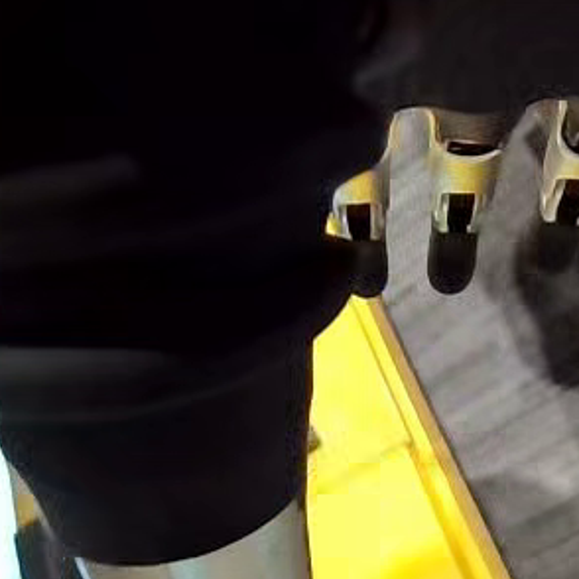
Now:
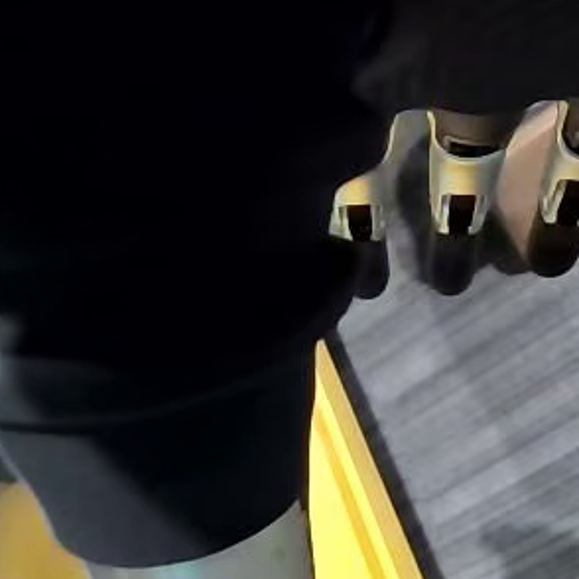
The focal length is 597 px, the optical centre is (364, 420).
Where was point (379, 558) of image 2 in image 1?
out of view
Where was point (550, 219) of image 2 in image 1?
on the gripper
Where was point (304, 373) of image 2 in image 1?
on the gripper
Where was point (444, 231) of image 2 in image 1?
on the gripper
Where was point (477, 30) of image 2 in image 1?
on the gripper
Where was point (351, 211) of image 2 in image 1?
on the gripper
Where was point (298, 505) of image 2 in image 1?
on the gripper
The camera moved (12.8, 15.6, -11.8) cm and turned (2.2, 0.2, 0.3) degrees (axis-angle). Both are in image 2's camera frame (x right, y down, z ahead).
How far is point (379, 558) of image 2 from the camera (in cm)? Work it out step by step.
Same point in image 1: out of view, so can't triangulate
Depth by eye ≈ 46.9 cm
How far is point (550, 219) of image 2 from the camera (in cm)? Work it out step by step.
Same point in image 1: it moves with the camera, so can't triangulate
Depth by eye ≈ 15.2 cm
